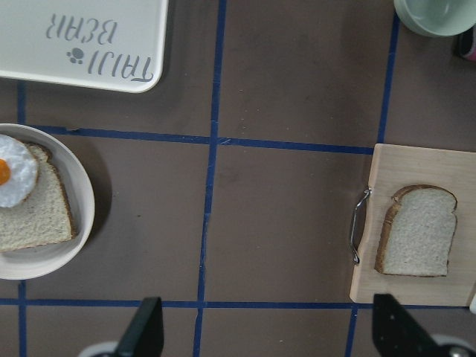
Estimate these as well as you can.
Query: In its own camera frame, must the tool tip rise or drop to point straight at the egg seen at (x=18, y=165)?
Result: up
Query: What distance separates the egg seen at (x=18, y=165) from the camera?
Result: 41.8 cm
Query: how far to the plate seen at (x=27, y=263) from the fingertips
Result: 41.5 cm
